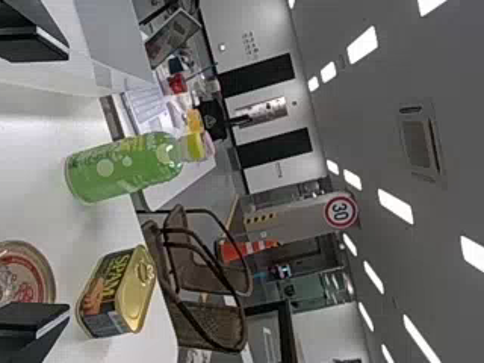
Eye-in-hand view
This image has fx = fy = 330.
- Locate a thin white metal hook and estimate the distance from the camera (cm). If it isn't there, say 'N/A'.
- N/A
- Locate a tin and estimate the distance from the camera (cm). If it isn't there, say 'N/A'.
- (117,294), 32.6 cm
